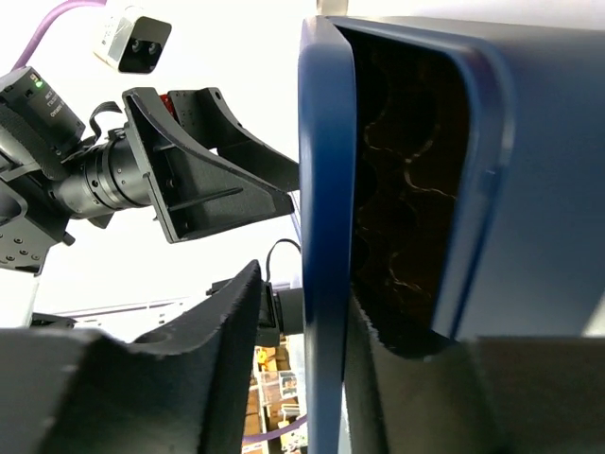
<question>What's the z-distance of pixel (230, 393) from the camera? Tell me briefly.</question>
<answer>Close to 8.8 centimetres.</answer>
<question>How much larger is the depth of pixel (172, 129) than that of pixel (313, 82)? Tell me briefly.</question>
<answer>Looks like 14.8 centimetres.</answer>
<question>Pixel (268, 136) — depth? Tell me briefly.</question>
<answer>The camera is 69.1 centimetres from pixel (268, 136).</answer>
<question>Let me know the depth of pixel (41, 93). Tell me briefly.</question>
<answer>Roughly 25.4 centimetres.</answer>
